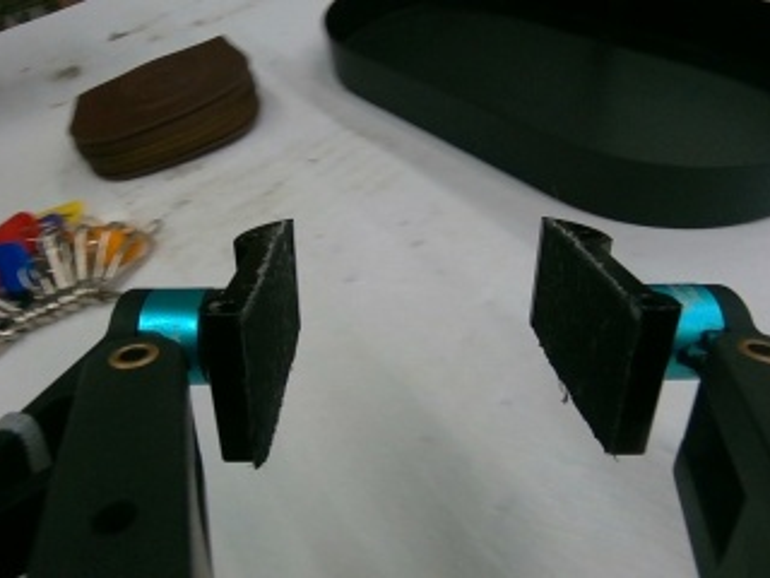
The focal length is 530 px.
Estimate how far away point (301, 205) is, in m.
0.25
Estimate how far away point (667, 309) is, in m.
0.08
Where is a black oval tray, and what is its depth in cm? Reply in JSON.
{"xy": [670, 109], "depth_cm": 25.7}
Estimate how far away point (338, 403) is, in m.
0.18
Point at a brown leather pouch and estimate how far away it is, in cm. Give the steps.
Pixel: (179, 107)
Opposite edges: (78, 147), (250, 78)
Size in the image = √((250 - 78)² + (147 - 78)²) = 185 px
Physical size ≈ 9.8 cm
Distance from the camera = focal length × physical size / size in the image = 530 × 9.8 / 185 = 28.1 cm
